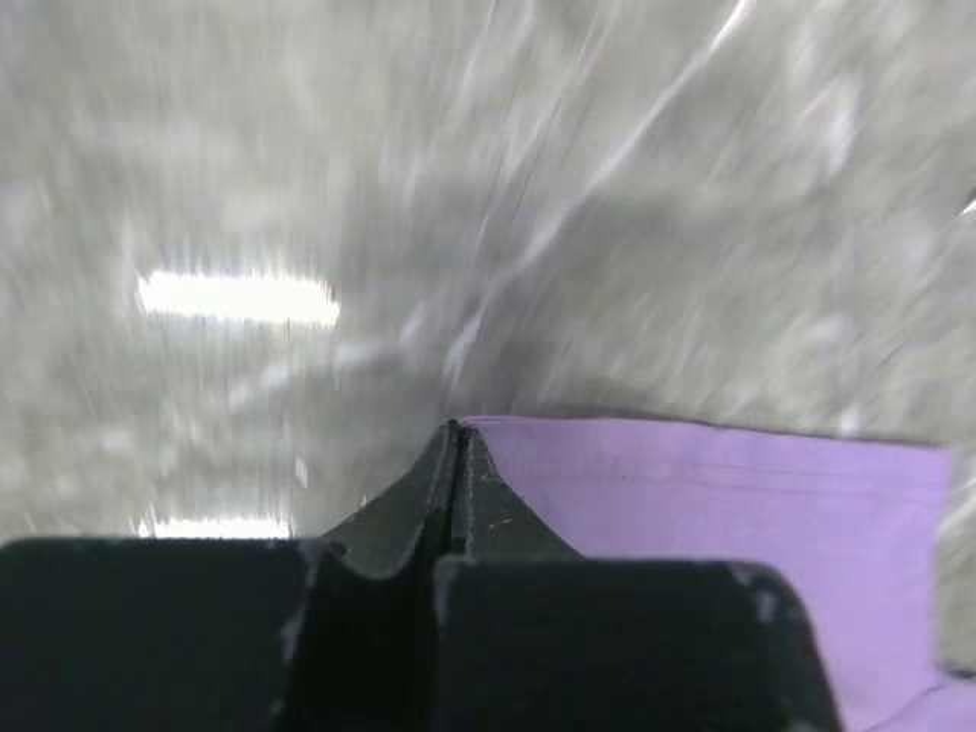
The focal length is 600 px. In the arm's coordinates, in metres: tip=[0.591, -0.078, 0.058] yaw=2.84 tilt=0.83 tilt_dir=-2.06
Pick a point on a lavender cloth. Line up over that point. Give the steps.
Lavender cloth: at (839, 514)
Going straight down, the gripper lands at: (444, 420)
Error right in the image: about 0.144 m
Error up in the image: about -0.038 m
Image right, in the arm's axes = (cos(yaw), sin(yaw)) = (cos(2.84), sin(2.84)) = (-0.955, 0.297)
Image up, in the arm's axes = (-sin(yaw), cos(yaw)) = (-0.297, -0.955)
Move = error right * image right + error up * image up = 0.144 * (-0.955, 0.297) + (-0.038) * (-0.297, -0.955) = (-0.126, 0.079) m
Target = tip + move = (0.591, -0.078) + (-0.126, 0.079) = (0.465, 0.001) m
Length of the move = sqrt((-0.126)^2 + 0.079^2) = 0.149 m
Lined up to begin with (within 0.02 m)? 0.149 >= 0.02, so no
